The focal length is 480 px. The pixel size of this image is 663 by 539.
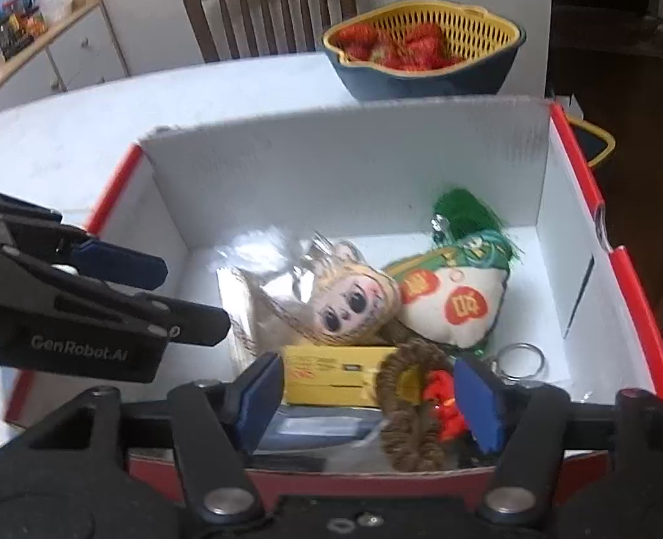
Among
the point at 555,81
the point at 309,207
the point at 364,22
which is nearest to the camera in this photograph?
the point at 309,207

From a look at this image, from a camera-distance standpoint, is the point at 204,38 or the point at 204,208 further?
the point at 204,38

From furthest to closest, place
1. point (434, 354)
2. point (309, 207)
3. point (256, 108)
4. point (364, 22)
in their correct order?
point (256, 108) → point (364, 22) → point (309, 207) → point (434, 354)

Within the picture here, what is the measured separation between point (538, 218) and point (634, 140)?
62.78 inches

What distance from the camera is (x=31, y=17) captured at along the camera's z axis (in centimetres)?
100.1

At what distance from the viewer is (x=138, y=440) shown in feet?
0.282

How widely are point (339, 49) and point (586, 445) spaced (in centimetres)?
44.6

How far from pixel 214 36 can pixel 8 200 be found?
1.166m

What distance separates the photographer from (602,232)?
19.9cm

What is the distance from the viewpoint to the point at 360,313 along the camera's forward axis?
247mm

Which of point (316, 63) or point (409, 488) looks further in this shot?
point (316, 63)

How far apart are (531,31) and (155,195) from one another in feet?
3.966

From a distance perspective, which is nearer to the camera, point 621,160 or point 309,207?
point 309,207

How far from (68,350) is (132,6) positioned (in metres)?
1.423

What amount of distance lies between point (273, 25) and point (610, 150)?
94.8cm

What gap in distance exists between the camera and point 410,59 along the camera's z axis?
40.9cm

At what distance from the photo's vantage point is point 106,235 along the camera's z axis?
263 millimetres

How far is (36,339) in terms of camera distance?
0.119 m

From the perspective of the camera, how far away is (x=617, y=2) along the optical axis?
7.089ft

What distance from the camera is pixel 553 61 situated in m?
1.927

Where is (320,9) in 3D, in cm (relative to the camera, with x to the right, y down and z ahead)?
(-4.0, -67.4, 111.5)

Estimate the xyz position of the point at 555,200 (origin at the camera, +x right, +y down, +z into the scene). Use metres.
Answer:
(0.140, -0.043, 0.275)

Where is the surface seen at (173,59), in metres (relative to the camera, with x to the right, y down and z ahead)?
(-0.499, -0.637, 1.319)
